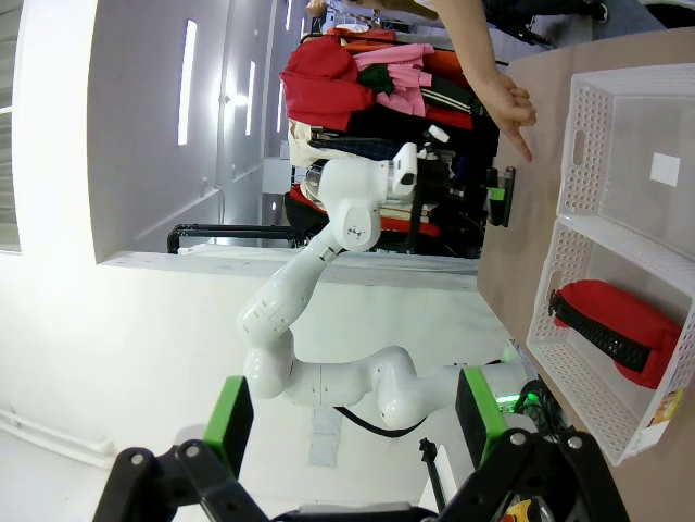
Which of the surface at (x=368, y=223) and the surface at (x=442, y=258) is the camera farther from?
The surface at (x=442, y=258)
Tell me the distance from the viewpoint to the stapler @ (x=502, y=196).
736 millimeters
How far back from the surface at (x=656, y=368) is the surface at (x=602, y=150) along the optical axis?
170 millimeters
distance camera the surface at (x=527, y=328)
725 millimeters
